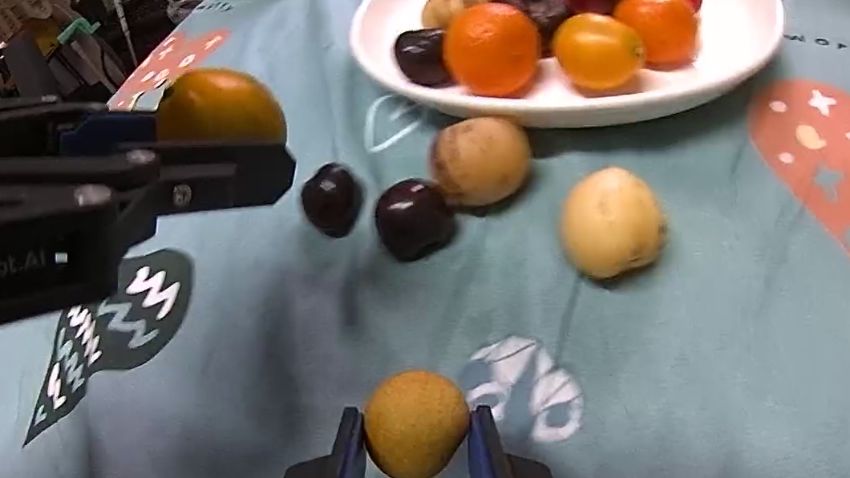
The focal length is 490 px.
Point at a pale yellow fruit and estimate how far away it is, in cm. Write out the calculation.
Pixel: (481, 159)
Endpoints: (431, 171), (530, 151)
Span in pixels = √((530 − 431)² + (171 − 151)²) = 101 px
Actual span ≈ 4.0 cm
Depth = focal length × actual span ÷ span in pixels = 490 × 4.0 ÷ 101 = 19.4 cm
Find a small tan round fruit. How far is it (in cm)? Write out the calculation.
Pixel: (414, 416)
Endpoints: (383, 471), (441, 377)
Span in pixels = √((441 − 383)² + (471 − 377)²) = 110 px
Actual span ≈ 2.6 cm
Depth = focal length × actual span ÷ span in pixels = 490 × 2.6 ÷ 110 = 11.6 cm
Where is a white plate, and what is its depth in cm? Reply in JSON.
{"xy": [744, 7], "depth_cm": 20.1}
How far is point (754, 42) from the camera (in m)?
0.181
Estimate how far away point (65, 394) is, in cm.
23.5
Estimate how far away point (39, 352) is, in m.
0.266
